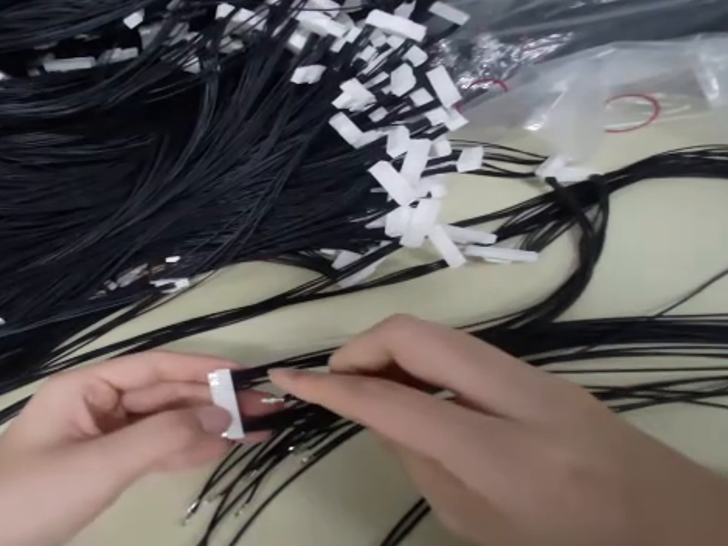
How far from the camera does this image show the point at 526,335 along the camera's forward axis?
0.813 feet

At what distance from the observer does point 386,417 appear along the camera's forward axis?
141 millimetres

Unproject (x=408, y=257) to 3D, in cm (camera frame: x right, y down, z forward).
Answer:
(2.1, -1.2, 31.1)

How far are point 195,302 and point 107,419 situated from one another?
0.366 feet

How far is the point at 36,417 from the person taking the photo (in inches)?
5.56

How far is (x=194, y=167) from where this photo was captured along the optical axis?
0.265m

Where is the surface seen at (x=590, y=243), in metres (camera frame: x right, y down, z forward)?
(0.108, -0.020, 0.314)

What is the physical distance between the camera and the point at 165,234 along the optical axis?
0.859 feet

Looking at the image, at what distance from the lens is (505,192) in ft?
1.177

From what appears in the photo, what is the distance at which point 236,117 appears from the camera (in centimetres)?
27.5

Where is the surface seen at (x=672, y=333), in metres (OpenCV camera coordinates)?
(0.116, 0.033, 0.256)

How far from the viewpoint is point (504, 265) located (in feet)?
0.977

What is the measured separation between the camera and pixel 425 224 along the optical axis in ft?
0.896

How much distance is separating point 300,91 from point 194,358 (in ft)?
0.705
